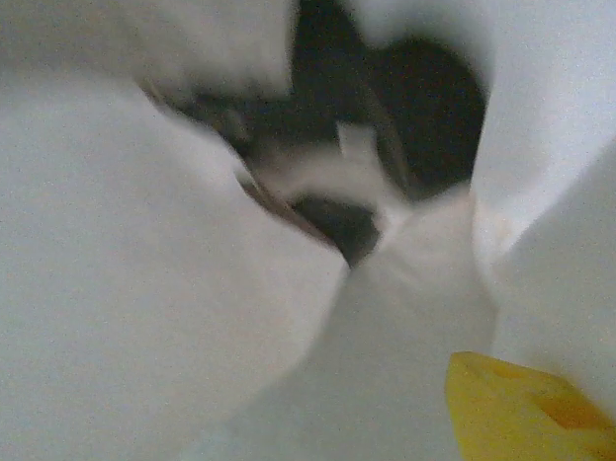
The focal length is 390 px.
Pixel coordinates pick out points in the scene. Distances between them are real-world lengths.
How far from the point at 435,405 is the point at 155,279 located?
0.135 m

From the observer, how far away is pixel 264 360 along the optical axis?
168 millimetres

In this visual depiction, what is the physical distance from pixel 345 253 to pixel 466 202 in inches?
2.72

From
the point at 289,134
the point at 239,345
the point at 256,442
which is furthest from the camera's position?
the point at 289,134

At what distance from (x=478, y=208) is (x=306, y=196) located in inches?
3.44

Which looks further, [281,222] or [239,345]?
[281,222]

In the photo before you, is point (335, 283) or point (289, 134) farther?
point (289, 134)

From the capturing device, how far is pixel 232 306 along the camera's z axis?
0.590 ft

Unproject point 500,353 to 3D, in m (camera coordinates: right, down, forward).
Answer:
(0.082, 0.052, 0.164)

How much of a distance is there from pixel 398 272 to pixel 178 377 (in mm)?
108

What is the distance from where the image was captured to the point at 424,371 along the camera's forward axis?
0.534 ft

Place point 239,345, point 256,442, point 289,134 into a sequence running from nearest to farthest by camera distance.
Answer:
1. point 256,442
2. point 239,345
3. point 289,134

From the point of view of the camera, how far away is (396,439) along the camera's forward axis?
0.151 metres

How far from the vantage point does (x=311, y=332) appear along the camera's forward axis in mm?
173

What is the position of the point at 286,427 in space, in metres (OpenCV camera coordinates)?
(-0.009, 0.079, 0.154)

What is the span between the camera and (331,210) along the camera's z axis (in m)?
0.200

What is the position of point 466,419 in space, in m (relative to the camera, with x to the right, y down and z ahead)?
(0.034, 0.041, 0.083)

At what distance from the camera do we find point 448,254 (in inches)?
7.39

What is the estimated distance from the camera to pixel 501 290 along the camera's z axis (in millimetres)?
174

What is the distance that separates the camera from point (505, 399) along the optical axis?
0.224 feet

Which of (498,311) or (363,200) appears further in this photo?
(363,200)

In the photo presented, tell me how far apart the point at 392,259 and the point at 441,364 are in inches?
2.03

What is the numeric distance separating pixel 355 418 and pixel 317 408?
1.5cm
